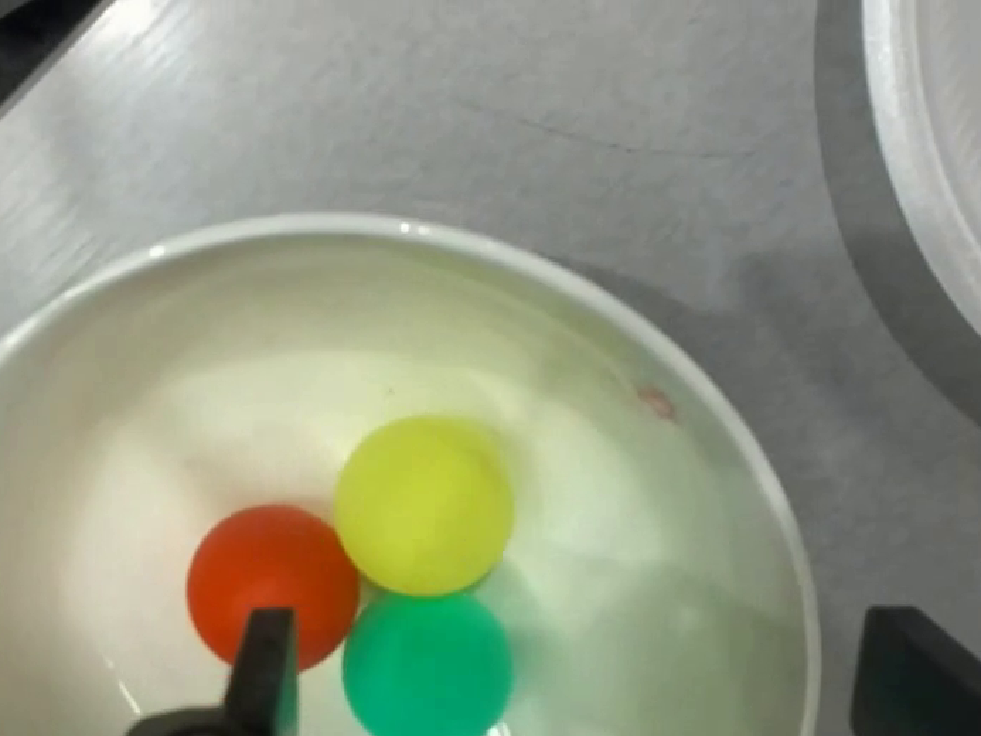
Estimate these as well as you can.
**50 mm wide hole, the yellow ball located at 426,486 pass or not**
Yes.

